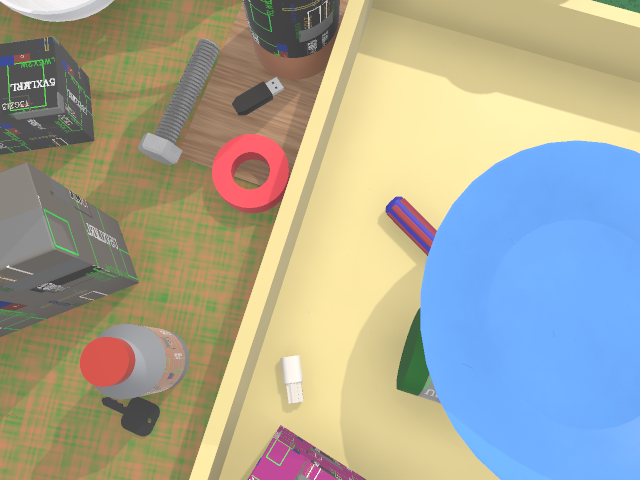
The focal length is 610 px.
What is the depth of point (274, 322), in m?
0.496
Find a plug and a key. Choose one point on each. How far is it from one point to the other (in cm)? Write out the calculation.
Plug: pixel (257, 96), depth ≈ 52.4 cm
Key: pixel (135, 414), depth ≈ 48.4 cm
Difference across the image ≈ 27.7 cm
Depth difference = 52.4 - 48.4 = 4.0 cm
Straight-line distance = √(difference across the image² + depth difference²) = √(27.7² + 4.0²) = 28.0 cm
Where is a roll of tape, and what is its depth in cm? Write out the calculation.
Position in the image: (241, 154)
Edge pixels: (251, 134), (251, 212)
Size in pixels = 212 - 134 = 78 px
Real size ≈ 6.6 cm
Distance from the camera = focal length · real size / size in pixels = 610 · 6.6 / 78 = 51.6 cm
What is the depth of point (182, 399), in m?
0.490
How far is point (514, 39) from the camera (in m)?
0.527
